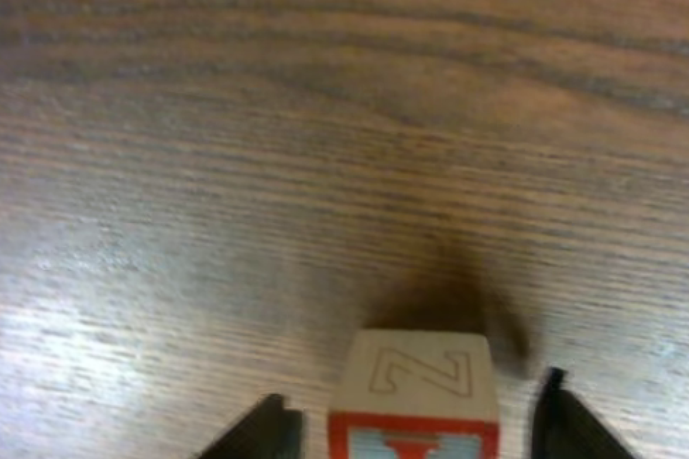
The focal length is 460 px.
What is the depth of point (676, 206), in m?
0.091
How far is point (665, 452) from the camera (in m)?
0.109
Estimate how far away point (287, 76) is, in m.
0.092
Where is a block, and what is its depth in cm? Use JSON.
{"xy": [414, 428], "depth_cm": 7.4}
